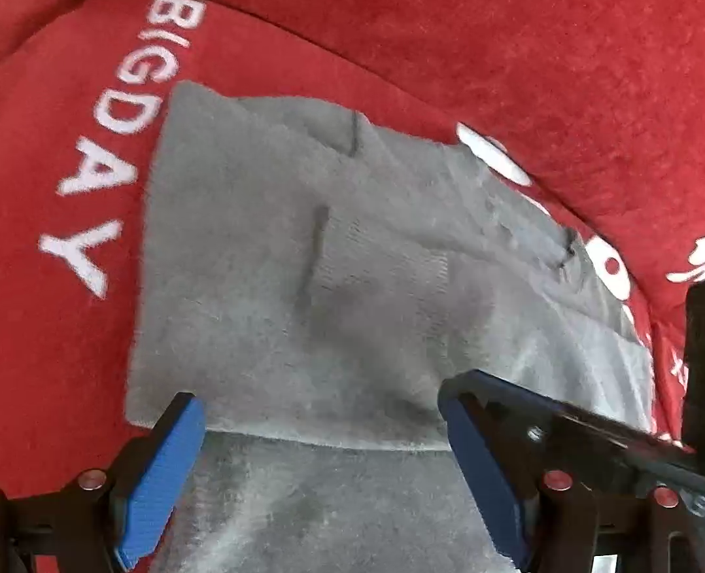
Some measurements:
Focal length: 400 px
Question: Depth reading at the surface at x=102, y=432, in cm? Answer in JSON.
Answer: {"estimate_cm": 14.4}

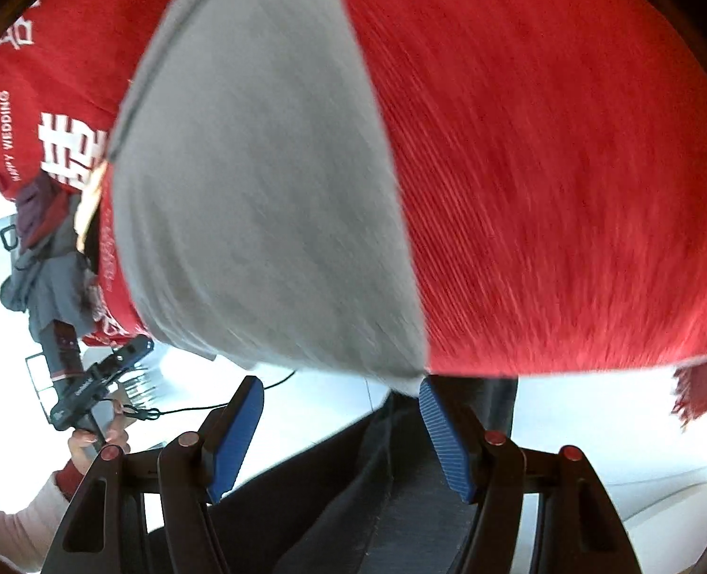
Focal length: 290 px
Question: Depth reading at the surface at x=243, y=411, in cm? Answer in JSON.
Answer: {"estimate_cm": 8.7}

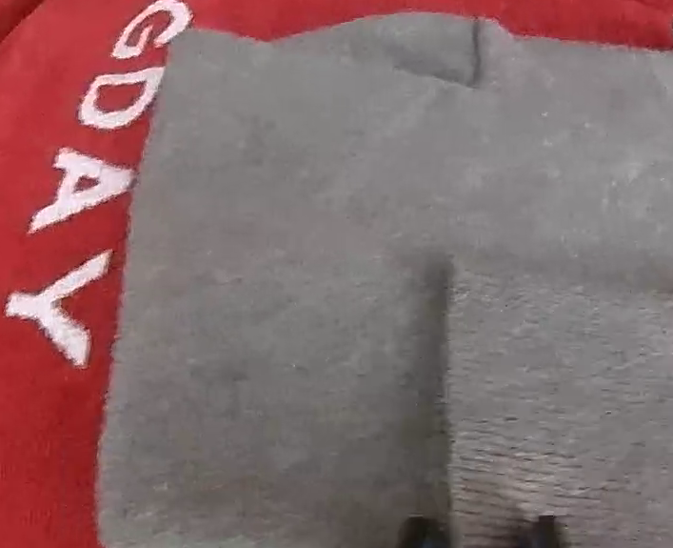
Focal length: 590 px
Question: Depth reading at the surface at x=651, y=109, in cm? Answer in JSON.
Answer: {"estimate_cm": 18.8}

